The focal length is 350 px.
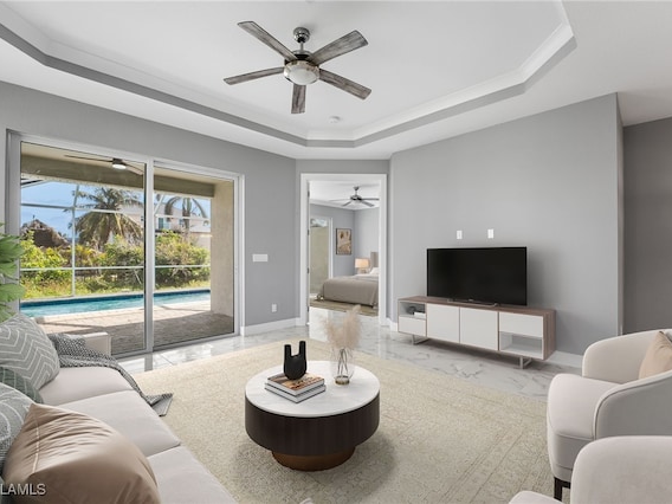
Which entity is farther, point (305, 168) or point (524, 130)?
point (305, 168)

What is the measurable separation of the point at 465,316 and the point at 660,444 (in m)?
3.07

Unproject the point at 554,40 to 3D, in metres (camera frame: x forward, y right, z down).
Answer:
(2.68, 1.71, -1.65)

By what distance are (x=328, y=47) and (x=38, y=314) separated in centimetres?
378

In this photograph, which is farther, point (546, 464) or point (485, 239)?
point (485, 239)

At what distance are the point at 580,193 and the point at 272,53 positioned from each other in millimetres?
3202

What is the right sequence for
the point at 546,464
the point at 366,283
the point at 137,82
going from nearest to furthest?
1. the point at 546,464
2. the point at 137,82
3. the point at 366,283

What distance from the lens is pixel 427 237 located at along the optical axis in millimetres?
4747

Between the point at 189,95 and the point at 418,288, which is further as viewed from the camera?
the point at 418,288

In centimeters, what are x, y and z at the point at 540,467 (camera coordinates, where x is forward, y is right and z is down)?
(183, 109, 115)

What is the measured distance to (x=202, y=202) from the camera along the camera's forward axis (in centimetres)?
477

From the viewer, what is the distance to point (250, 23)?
211 centimetres

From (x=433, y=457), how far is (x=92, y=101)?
4.28m

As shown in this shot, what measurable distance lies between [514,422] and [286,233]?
13.0 feet

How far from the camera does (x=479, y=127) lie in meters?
4.11

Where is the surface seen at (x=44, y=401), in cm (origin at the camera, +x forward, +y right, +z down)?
(171, -140, 72)

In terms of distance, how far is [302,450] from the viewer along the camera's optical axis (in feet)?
5.55

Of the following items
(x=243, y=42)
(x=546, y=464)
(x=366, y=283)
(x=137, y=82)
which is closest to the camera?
(x=546, y=464)

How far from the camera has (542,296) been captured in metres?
3.67

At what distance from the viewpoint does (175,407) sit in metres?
2.58

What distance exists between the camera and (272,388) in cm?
196

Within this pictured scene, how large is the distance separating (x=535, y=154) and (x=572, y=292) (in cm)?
151

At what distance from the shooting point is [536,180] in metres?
3.72
